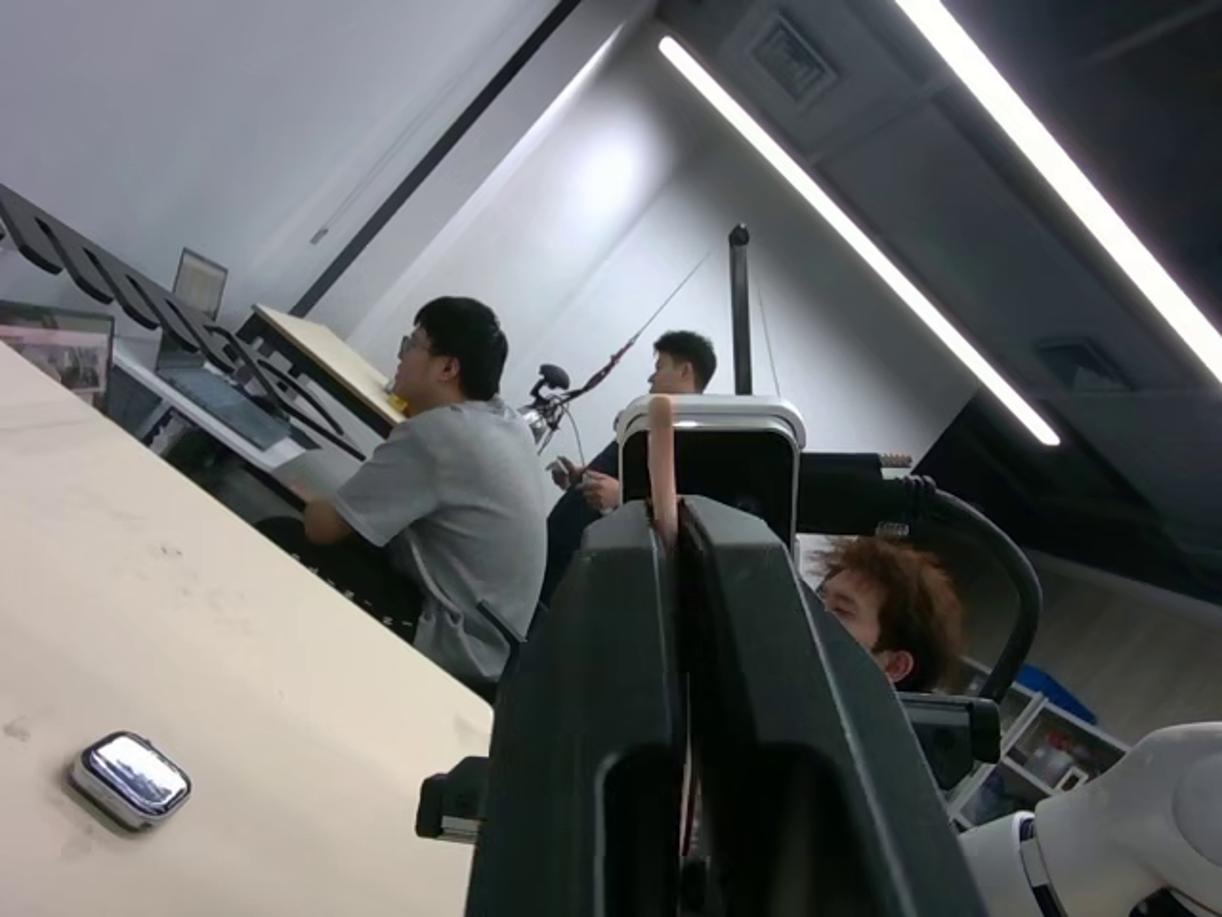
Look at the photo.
Q1. Could you tell me the width of the watch in meters? Use a full sentence.
A1. A grasp on the watch requires a jaw opening of about 0.038 m.

Q2. What's the distance from my viewpoint to the watch in meters? Use a full sentence.
A2. The z-distance from the camera to the watch is 0.265 m.

